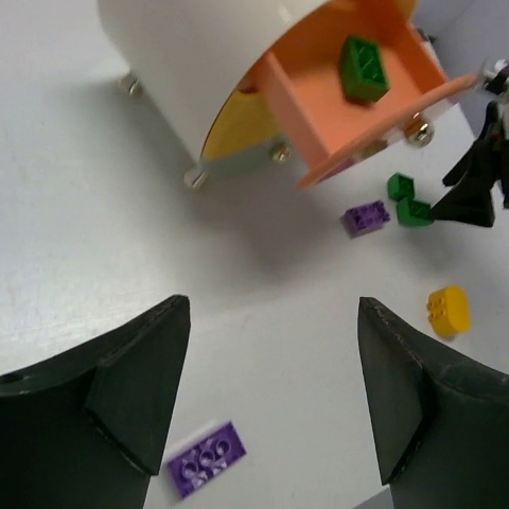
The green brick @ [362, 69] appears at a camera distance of 13.5 inches.
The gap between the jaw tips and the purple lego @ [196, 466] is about 9.9 inches.
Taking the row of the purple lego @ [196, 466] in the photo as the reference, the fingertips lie above it.
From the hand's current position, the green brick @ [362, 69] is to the right.
